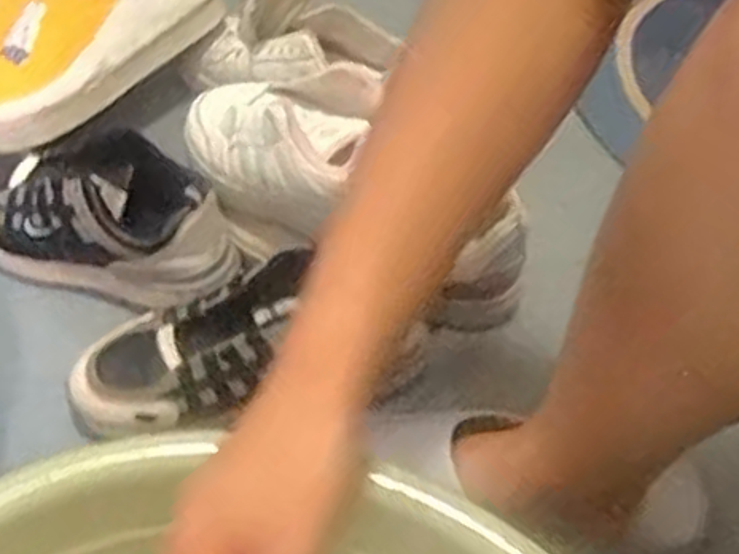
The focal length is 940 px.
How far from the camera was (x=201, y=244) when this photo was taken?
0.654 m

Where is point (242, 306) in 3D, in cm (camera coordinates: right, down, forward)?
(-8.7, 2.0, 63.3)

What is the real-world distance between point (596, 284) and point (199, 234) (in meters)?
0.297

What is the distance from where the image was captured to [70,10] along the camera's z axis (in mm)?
717

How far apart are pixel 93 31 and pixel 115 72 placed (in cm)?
3.7

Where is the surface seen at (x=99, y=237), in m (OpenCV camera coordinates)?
(-0.190, -0.028, 0.636)

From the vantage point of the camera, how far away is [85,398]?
1.913 feet

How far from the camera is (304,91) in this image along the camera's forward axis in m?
0.661

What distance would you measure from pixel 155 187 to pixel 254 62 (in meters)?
0.162

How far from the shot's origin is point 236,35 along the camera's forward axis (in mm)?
797

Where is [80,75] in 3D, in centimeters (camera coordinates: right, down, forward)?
(-22.5, -15.9, 70.5)

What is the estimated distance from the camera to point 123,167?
0.667 meters

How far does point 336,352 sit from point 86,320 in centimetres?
36.5

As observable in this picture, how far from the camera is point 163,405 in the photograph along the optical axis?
23.16 inches

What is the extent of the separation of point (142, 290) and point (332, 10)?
291mm

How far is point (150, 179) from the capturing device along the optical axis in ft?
2.216

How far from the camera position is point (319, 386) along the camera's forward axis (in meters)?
0.358
